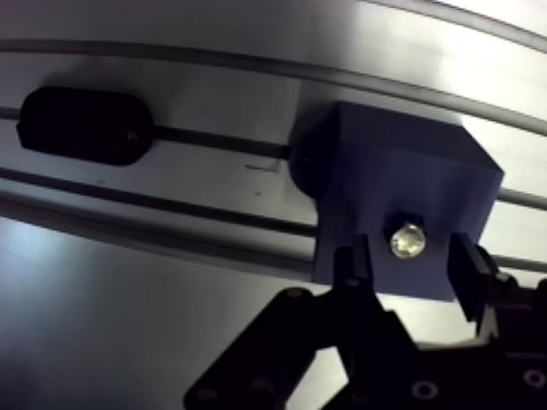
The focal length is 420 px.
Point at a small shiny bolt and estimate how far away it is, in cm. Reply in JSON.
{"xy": [408, 237], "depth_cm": 17.8}
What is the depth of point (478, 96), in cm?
22.7
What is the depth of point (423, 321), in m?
0.29
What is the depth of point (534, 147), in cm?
24.1
